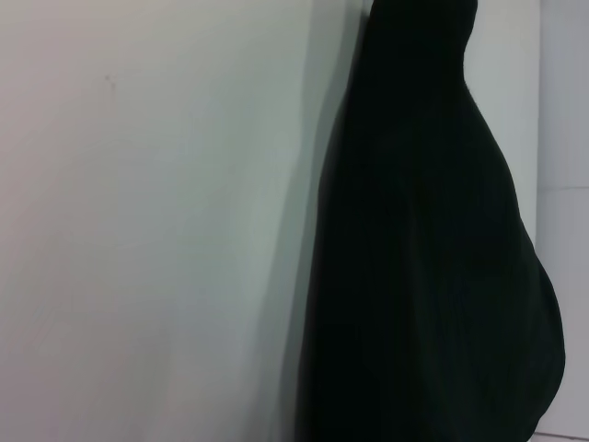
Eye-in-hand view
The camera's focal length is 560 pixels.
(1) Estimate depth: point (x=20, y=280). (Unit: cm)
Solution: 10 centimetres.
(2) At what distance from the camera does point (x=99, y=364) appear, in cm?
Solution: 12 centimetres.
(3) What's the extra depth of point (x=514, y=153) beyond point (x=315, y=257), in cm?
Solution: 48 centimetres.
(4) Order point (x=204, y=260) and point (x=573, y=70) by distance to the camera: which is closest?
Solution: Point (x=204, y=260).
